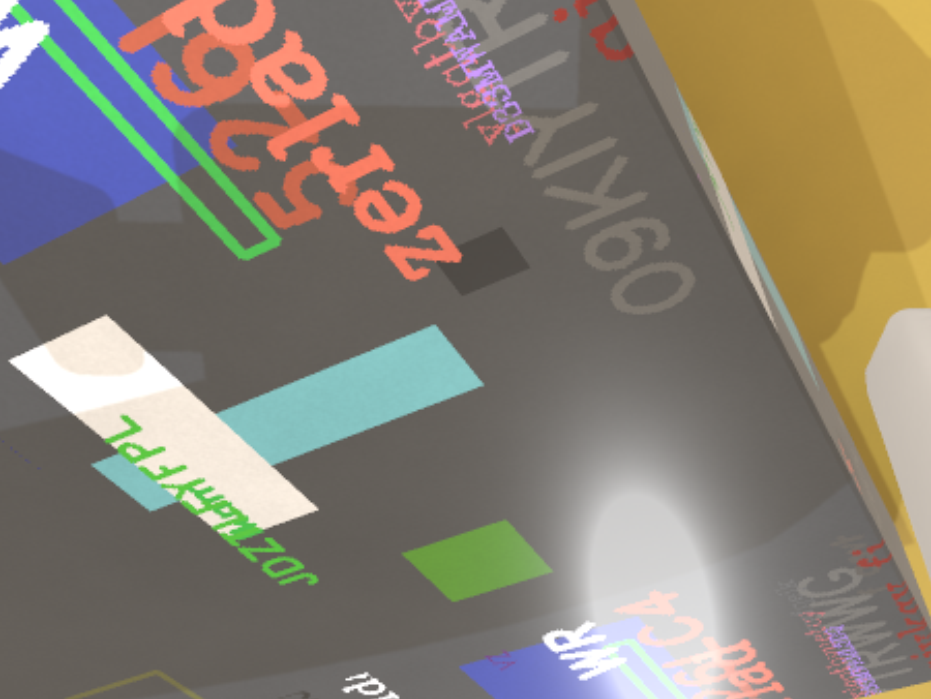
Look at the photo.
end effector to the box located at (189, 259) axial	2.7 cm
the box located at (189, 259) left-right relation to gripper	Left
